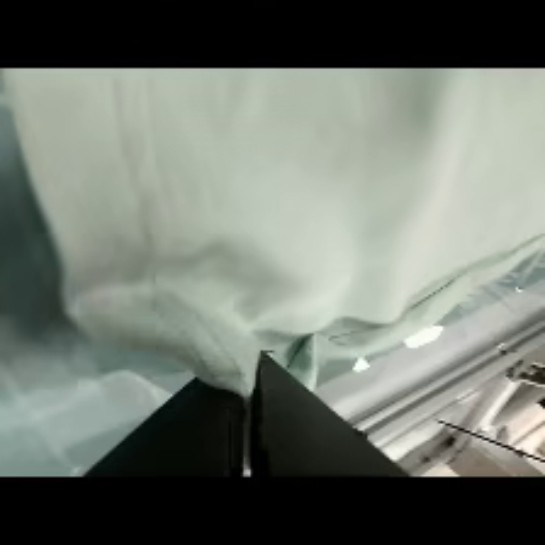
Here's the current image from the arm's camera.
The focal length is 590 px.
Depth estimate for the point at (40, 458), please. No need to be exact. About 6in.
